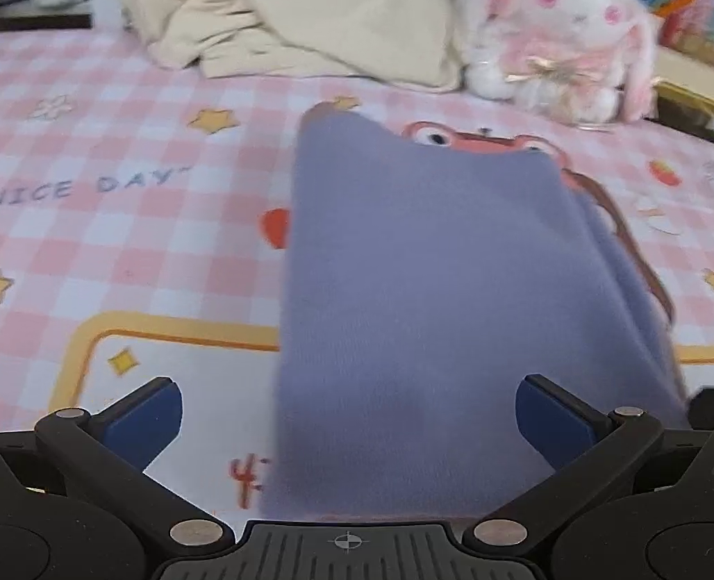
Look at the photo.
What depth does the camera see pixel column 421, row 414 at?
18.2 cm
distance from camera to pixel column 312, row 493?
16.4 cm
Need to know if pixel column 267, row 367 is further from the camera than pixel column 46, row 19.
no
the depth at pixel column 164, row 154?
32.5 cm
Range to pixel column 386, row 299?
21.1 cm
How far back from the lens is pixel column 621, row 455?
7.8 cm
